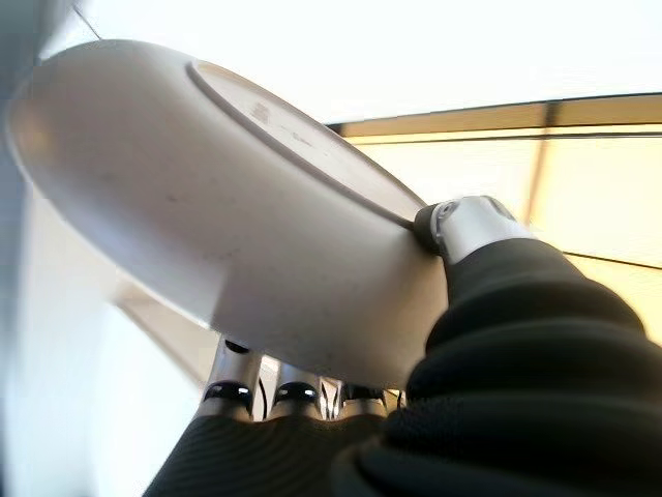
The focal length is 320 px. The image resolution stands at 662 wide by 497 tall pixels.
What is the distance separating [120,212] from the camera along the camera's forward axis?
0.075 metres

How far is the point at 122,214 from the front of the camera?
75 millimetres

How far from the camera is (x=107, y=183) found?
7.4 cm

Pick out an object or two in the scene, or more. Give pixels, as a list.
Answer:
- white plate (229,207)

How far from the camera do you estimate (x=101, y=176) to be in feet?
0.242

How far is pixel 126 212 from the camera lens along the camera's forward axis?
0.075 m

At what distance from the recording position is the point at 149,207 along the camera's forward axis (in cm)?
7.4

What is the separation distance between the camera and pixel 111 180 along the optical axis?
7.4cm
